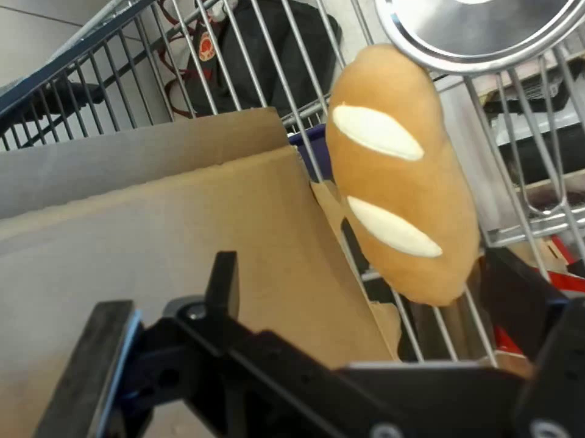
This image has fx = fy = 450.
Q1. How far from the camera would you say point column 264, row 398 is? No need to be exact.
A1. Along the camera's viewing axis, point column 264, row 398 is 87 mm out.

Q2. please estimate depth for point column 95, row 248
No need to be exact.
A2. The z-distance from the camera to point column 95, row 248 is 202 mm.

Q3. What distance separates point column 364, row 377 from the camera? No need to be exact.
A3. Point column 364, row 377 has a depth from the camera of 92 mm.

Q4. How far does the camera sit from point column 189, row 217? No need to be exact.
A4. The camera sees point column 189, row 217 at a depth of 233 mm.

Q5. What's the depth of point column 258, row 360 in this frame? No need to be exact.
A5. By my estimate, point column 258, row 360 is 90 mm from the camera.

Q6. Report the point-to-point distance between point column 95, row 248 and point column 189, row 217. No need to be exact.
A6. The straight-line distance between point column 95, row 248 and point column 189, row 217 is 50 mm.

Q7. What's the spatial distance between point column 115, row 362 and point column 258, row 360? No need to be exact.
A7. Point column 258, row 360 lies at a distance from point column 115, row 362 of about 31 mm.

